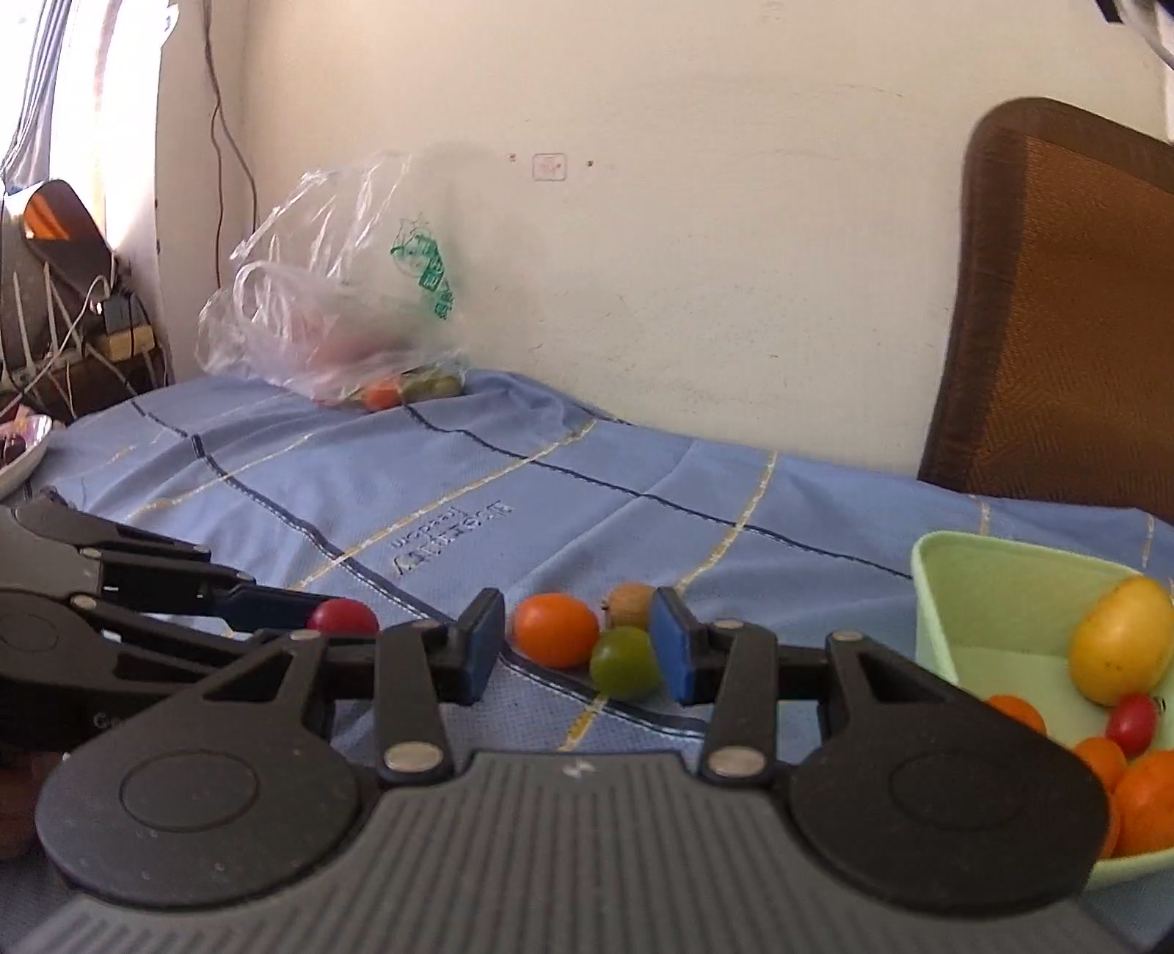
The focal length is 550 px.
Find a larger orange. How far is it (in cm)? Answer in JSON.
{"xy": [556, 627], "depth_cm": 19.2}
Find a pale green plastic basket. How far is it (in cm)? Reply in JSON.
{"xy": [1000, 607], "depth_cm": 19.4}
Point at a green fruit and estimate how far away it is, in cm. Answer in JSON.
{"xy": [625, 674], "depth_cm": 18.2}
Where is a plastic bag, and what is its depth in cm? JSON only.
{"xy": [336, 303], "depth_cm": 40.1}
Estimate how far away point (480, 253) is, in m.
0.464
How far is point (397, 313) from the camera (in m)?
0.445
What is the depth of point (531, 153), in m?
0.398
